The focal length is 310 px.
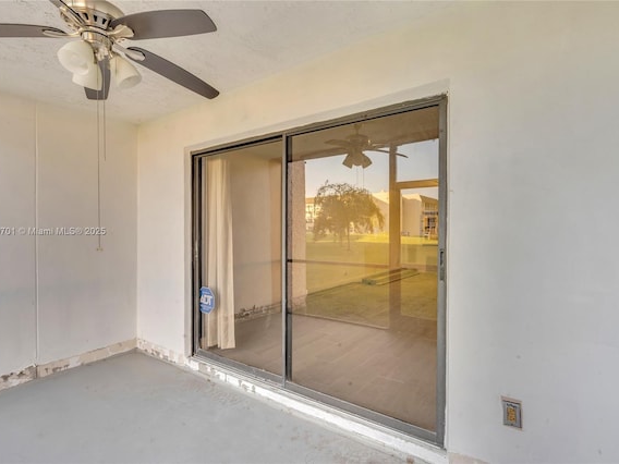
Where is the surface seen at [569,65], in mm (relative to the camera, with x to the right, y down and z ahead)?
(1184, -756, 1397)

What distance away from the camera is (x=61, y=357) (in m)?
3.04

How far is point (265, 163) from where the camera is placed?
308 cm

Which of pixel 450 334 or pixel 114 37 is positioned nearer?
pixel 114 37

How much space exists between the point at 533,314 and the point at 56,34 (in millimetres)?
2528

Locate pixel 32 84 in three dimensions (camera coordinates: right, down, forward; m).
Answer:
(-2.22, -1.18, 2.54)

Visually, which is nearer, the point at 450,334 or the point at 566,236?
the point at 566,236

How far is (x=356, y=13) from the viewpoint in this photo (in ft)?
5.62

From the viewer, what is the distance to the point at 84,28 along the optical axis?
1381 millimetres

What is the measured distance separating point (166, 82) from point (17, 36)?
1.12m

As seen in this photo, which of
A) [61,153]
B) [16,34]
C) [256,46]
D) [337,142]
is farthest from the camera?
[61,153]

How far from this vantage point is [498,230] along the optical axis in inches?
61.7

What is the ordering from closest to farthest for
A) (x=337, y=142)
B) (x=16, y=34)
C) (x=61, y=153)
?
(x=16, y=34) < (x=337, y=142) < (x=61, y=153)

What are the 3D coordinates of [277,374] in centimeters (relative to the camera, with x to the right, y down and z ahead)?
(-27, 119, 261)

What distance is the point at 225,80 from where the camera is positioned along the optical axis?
248 centimetres

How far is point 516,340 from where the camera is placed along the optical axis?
5.02ft

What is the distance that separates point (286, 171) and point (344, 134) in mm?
550

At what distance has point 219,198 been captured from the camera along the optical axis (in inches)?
128

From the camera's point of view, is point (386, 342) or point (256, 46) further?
point (386, 342)

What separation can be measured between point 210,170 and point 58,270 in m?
1.72

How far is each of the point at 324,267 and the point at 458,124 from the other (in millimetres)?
2020

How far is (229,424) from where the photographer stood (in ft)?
7.26

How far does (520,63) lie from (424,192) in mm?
934
